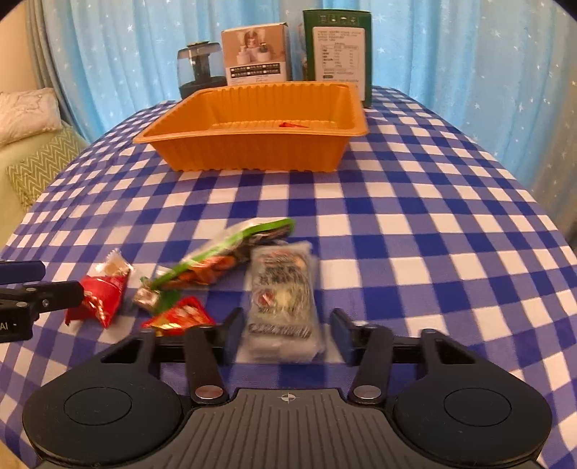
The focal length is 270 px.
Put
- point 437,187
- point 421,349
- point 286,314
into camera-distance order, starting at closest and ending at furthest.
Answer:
point 421,349, point 286,314, point 437,187

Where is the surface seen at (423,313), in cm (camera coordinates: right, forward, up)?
(9.2, 16.5, -4.4)

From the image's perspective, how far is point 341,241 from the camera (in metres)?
0.220

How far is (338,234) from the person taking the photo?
0.226m

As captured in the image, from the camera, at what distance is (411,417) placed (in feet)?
0.149

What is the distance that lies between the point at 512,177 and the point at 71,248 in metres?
0.595

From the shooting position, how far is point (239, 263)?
0.687ft

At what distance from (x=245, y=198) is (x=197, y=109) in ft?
0.781

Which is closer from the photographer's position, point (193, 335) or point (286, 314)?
point (193, 335)

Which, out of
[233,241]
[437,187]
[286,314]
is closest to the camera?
[286,314]

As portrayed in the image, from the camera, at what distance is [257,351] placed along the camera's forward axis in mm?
132

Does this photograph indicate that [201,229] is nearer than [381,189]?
Yes

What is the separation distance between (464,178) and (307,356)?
0.300 meters

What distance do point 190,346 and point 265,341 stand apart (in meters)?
0.058

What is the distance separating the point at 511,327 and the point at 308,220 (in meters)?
0.197

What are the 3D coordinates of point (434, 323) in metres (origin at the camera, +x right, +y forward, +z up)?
(0.098, 0.158, -0.050)

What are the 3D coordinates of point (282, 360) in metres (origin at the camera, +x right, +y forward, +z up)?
(-0.004, 0.140, -0.061)

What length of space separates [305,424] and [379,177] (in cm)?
28.2

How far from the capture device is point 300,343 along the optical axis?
0.427ft

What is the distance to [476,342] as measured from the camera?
14.2 centimetres

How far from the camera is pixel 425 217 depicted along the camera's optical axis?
23.3cm

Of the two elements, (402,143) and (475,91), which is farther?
(475,91)

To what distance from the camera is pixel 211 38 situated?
66.1cm
